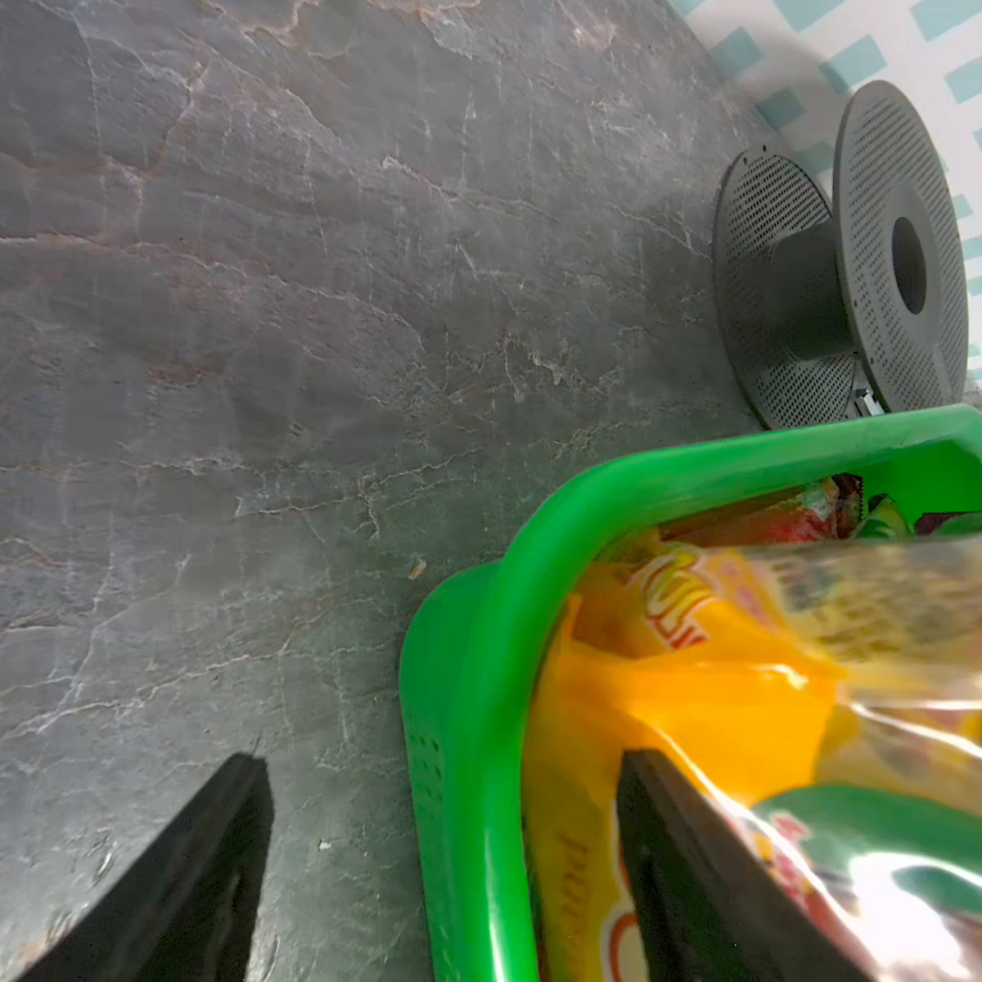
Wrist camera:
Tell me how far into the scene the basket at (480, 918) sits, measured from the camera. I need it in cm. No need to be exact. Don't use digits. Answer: Eleven centimetres.
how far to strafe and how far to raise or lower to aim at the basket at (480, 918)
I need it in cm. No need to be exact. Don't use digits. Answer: Right one centimetre, then down three centimetres.
